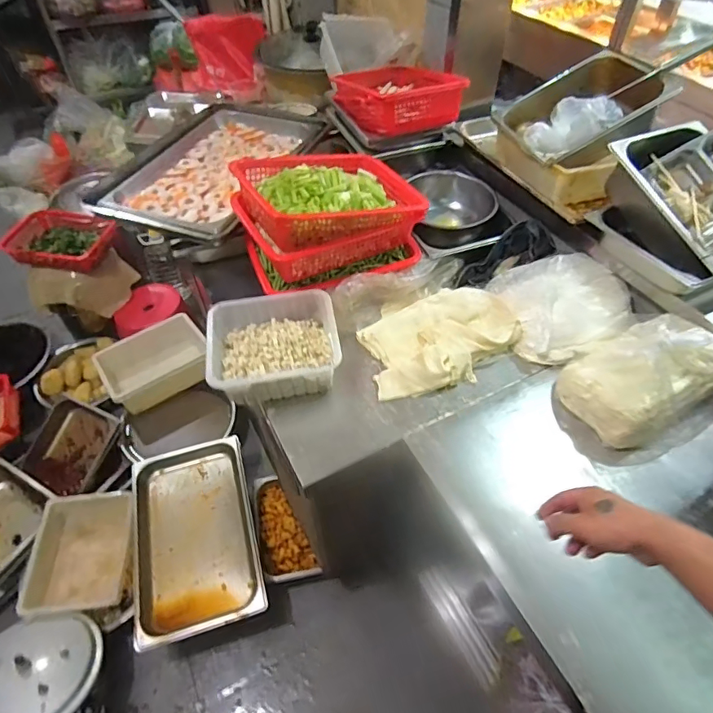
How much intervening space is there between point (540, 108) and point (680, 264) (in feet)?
2.094

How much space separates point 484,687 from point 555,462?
0.612 m

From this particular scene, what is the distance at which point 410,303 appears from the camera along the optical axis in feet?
3.484

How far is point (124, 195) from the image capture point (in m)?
1.156

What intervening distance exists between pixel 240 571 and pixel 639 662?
1.022 meters

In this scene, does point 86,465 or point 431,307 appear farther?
point 86,465

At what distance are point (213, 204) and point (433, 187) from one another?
1.845ft

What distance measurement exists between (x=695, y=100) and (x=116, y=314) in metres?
2.615

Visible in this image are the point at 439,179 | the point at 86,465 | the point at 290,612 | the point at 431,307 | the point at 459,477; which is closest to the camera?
the point at 459,477

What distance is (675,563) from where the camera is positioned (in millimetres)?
453

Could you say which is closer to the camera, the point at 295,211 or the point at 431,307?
the point at 295,211

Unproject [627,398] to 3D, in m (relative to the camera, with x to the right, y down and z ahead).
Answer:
(0.466, 0.073, 0.818)

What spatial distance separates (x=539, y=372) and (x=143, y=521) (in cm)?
118.9

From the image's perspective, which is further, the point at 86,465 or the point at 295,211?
the point at 86,465

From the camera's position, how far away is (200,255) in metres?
1.188

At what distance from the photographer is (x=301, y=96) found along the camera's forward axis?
1.689 meters

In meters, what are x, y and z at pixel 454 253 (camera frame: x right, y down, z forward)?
(0.225, -0.235, 1.103)

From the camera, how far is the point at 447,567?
1.276 m

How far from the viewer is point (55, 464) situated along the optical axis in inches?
63.56

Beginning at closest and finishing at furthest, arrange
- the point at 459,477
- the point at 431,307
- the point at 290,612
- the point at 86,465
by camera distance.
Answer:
1. the point at 459,477
2. the point at 431,307
3. the point at 290,612
4. the point at 86,465

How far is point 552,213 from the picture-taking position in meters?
1.123

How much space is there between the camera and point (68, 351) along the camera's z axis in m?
1.937

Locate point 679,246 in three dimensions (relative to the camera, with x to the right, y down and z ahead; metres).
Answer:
(0.603, -0.205, 0.891)
